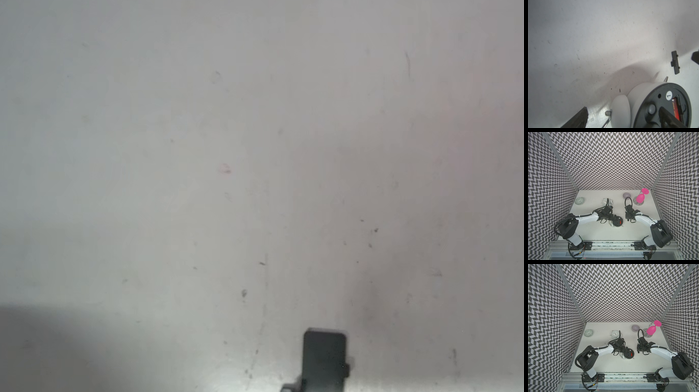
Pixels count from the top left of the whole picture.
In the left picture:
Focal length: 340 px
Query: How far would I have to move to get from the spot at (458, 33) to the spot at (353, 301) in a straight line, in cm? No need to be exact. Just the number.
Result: 10
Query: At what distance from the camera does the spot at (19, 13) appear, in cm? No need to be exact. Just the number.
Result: 16
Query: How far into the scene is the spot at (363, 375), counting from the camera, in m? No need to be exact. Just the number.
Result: 0.12
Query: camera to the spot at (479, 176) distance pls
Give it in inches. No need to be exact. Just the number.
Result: 5
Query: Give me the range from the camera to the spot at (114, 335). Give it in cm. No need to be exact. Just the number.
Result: 14
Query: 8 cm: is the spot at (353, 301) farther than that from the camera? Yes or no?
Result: Yes
